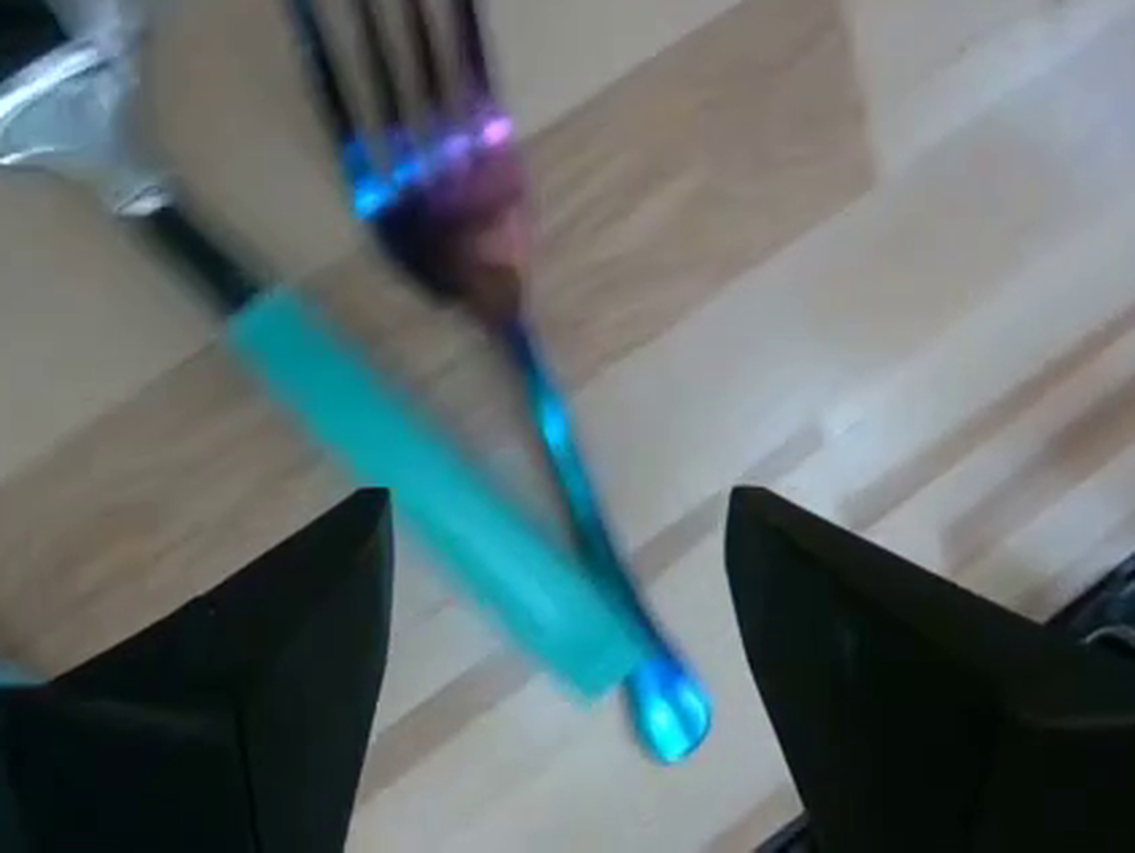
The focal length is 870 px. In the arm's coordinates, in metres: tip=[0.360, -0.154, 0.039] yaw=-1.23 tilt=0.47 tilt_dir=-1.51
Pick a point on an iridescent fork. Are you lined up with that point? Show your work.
Iridescent fork: at (485, 289)
Spot straight below the gripper: (430, 380)
Offset right in the picture ≈ 0.009 m
Offset up in the picture ≈ 0.015 m
Picture right, in the arm's axes = (cos(yaw), sin(yaw)) = (cos(-1.23), sin(-1.23)) = (0.334, -0.942)
Picture up, in the arm's axes = (-sin(yaw), cos(yaw)) = (0.942, 0.334)
Move = offset right · picture right + offset up · picture up = 0.009 · (0.334, -0.942) + 0.015 · (0.942, 0.334) = (0.017, -0.003) m
New position = tip + move = (0.360, -0.154) + (0.017, -0.003) = (0.377, -0.157) m
Length of the move = √(0.017² + (-0.003)²) = 0.017 m
Lined up (within 0.02 m)? 0.017 < 0.02, so yes
